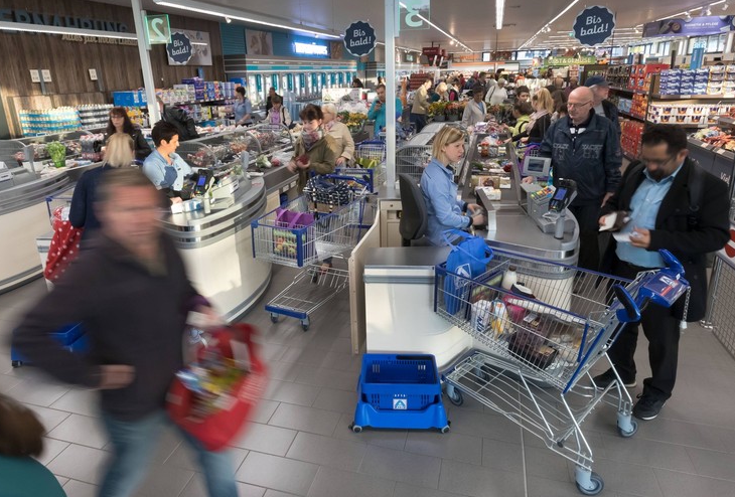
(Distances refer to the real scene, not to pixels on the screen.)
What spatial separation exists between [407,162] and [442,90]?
380 inches

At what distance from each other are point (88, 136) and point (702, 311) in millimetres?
8687

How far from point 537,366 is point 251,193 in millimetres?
3625

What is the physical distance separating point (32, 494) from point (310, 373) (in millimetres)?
2988

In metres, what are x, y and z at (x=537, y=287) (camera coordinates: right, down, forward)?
(1.12, 0.26, 3.32)

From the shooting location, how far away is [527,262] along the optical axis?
3287mm

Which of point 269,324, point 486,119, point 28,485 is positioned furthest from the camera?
point 486,119

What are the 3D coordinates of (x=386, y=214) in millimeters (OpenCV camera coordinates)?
(192, -346, 5204)

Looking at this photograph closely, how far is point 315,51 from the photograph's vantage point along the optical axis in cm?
2493

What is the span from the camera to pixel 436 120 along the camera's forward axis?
1184 centimetres

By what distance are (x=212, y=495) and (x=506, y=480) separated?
5.43 ft

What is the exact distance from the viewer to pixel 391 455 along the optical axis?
10.4 feet

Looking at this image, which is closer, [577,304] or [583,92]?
[577,304]

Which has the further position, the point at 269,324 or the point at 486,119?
the point at 486,119

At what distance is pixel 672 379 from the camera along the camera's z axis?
333cm

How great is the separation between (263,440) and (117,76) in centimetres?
1310

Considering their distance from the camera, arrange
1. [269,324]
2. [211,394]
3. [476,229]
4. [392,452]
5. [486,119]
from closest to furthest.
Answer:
1. [211,394]
2. [392,452]
3. [476,229]
4. [269,324]
5. [486,119]

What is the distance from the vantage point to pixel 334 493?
2.87 m

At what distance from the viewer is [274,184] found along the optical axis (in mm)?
6802

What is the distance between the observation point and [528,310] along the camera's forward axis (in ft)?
9.35

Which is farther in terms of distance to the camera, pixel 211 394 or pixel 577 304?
pixel 577 304

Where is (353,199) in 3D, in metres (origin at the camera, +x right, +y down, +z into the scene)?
(-0.15, -0.52, 5.43)

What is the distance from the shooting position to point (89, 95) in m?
12.5
